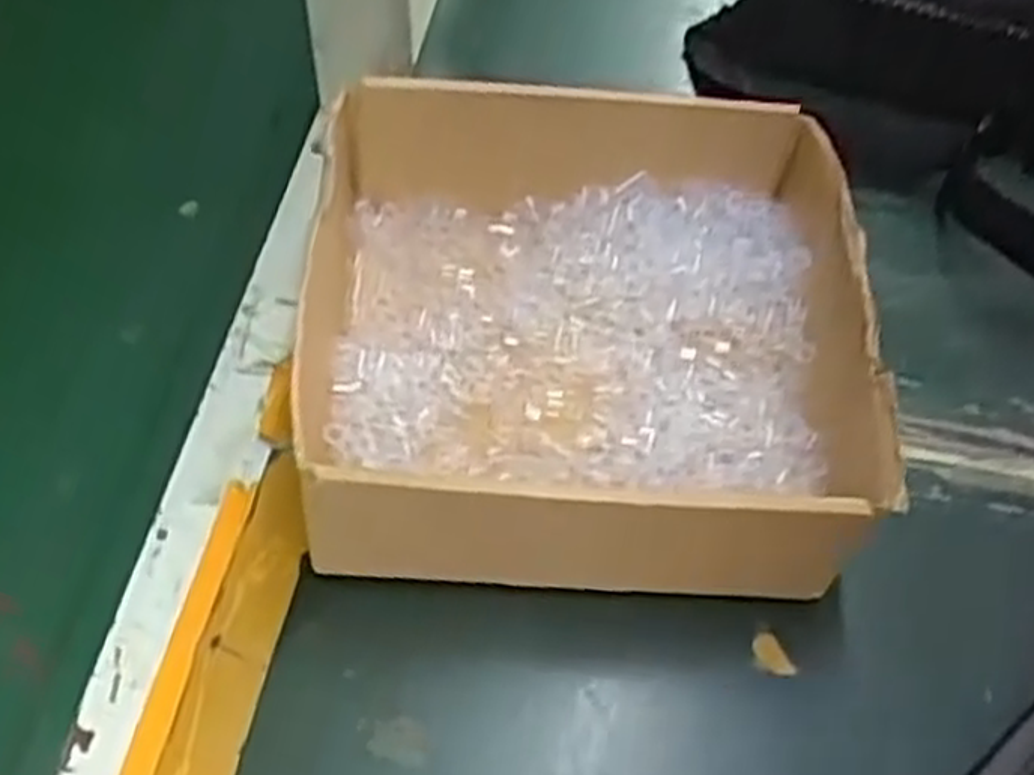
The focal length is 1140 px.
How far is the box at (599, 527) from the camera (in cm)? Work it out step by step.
Endpoints: (289, 391), (894, 391)
True size ≈ 25.0 cm
Apparent size = 894 - 289 = 605 px
Distance = focal length · true size / apparent size = 1140 · 25.0 / 605 = 47.1 cm
